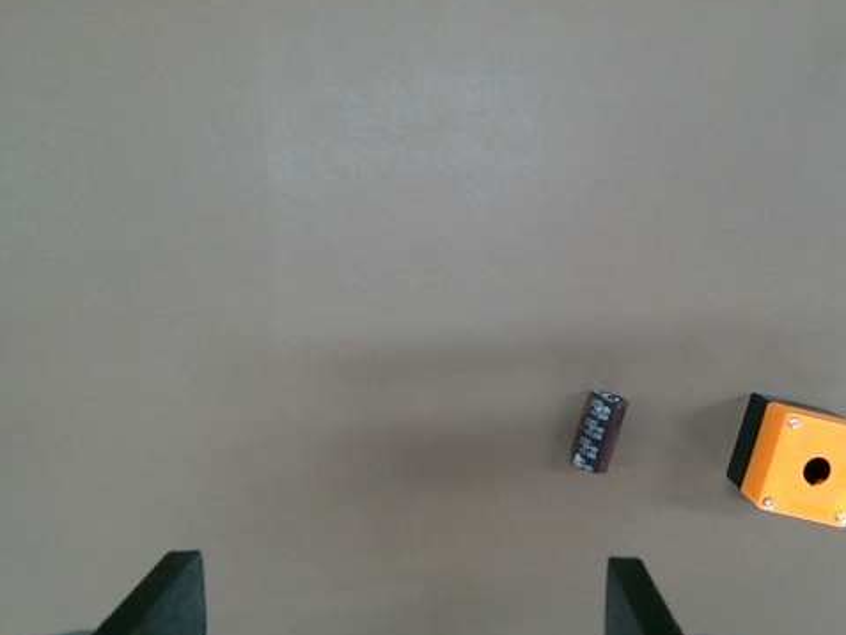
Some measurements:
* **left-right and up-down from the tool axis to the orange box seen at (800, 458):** Right: 27 centimeters; down: 8 centimeters.
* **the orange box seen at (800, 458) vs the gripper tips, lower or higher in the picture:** Higher.
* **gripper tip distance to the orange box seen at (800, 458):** 43 centimeters.
